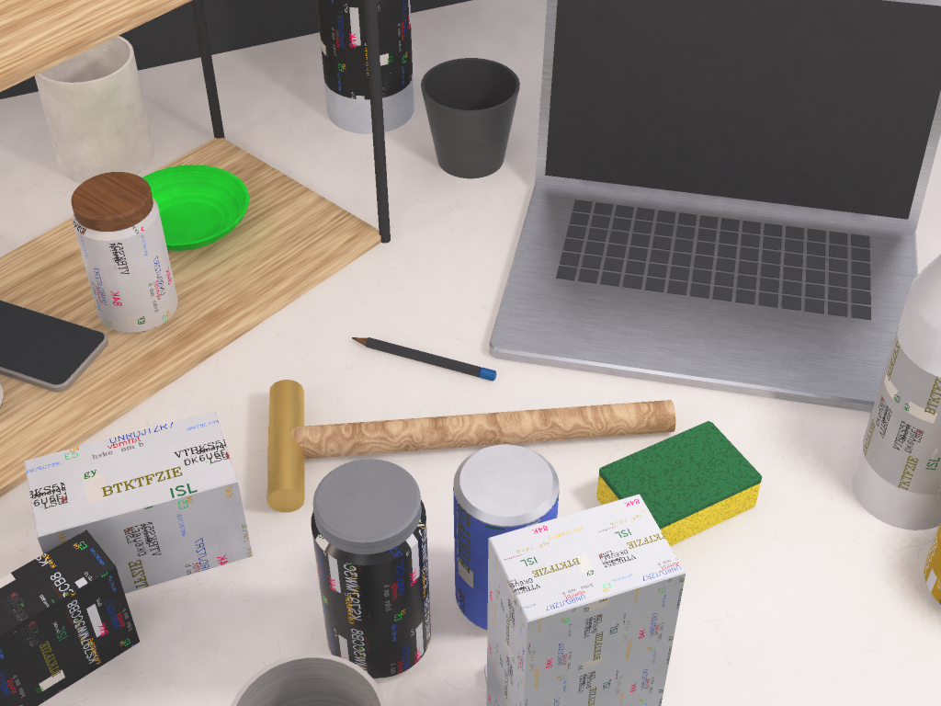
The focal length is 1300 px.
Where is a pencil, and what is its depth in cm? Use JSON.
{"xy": [427, 358], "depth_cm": 104.8}
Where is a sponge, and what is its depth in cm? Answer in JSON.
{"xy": [685, 482], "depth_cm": 92.0}
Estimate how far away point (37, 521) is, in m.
0.83
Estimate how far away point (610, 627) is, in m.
0.70
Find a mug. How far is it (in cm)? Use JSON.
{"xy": [97, 112], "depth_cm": 117.5}
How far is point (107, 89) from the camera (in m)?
1.17
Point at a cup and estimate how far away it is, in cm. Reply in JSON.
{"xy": [470, 131], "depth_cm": 118.5}
